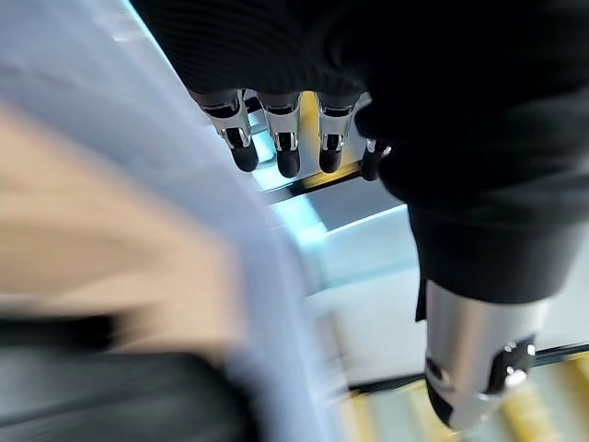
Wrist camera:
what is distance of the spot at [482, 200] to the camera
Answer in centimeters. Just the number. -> 5.6
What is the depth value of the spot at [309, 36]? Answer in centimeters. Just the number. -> 6.7
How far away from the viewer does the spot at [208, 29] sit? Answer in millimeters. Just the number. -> 74
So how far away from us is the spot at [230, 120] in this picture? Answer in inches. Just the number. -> 5.8
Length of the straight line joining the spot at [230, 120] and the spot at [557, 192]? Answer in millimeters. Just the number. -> 136
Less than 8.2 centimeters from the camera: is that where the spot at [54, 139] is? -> no
